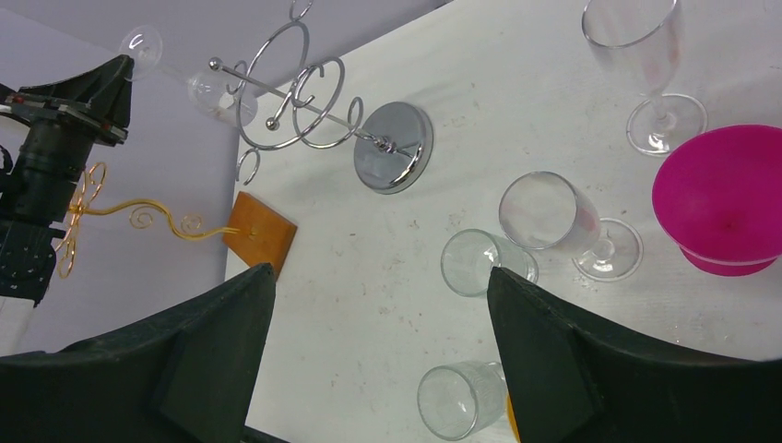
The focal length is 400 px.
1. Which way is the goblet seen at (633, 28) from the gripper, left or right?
Right
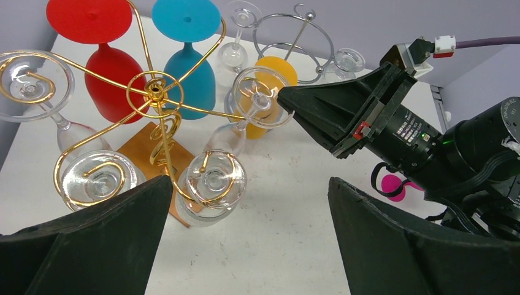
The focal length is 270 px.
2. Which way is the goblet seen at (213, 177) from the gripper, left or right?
Left
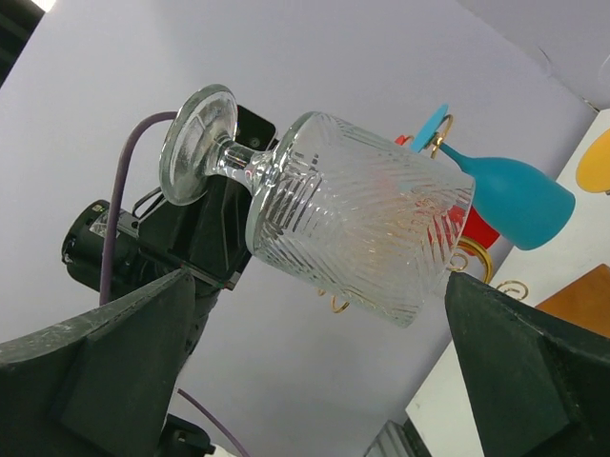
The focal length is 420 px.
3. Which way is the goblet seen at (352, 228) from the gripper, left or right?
Right
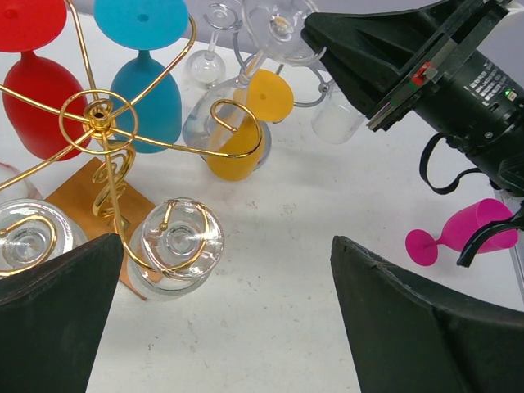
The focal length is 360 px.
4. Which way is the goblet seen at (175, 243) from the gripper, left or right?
Left
